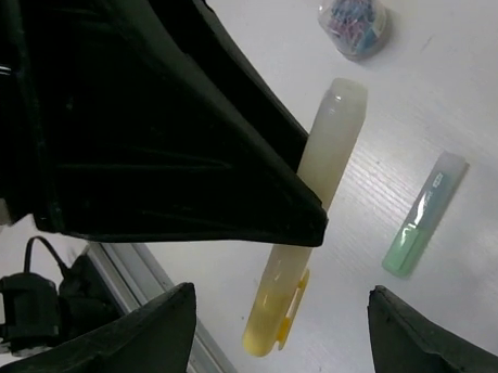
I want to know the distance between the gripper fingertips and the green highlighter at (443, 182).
About 27.1 cm
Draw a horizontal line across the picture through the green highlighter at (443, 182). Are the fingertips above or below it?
Below
